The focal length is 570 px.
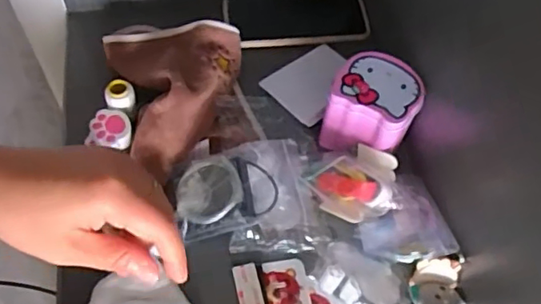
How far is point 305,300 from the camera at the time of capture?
508 millimetres

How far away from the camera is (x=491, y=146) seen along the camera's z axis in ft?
1.75

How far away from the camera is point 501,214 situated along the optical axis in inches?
20.82

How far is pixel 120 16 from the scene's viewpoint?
0.66 metres

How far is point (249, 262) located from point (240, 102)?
160mm

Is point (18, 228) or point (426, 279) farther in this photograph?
point (426, 279)

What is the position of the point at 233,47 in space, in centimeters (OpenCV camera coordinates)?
(-3.9, -11.0, 60.0)

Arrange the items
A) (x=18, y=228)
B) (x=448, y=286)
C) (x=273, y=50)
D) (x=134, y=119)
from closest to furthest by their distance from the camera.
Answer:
(x=18, y=228) < (x=448, y=286) < (x=134, y=119) < (x=273, y=50)

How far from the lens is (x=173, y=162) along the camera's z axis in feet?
1.79

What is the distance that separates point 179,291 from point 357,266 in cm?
15.9

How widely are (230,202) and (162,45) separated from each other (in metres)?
0.20

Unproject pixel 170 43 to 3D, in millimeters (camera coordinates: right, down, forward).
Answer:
(-106, -115, 603)

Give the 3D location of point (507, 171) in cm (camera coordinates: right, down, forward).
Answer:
(22.0, 1.8, 52.6)

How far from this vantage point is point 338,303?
0.51 m

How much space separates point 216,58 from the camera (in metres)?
0.58

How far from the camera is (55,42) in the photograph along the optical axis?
2.134 feet

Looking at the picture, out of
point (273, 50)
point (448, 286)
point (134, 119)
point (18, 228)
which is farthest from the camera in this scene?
point (273, 50)

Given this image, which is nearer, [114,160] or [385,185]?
[114,160]

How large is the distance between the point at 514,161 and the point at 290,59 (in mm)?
254

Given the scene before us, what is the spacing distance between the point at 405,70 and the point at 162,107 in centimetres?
23.0

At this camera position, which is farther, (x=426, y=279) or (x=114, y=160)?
(x=426, y=279)

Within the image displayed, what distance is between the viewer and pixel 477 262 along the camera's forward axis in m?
0.49

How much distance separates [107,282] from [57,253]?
192mm
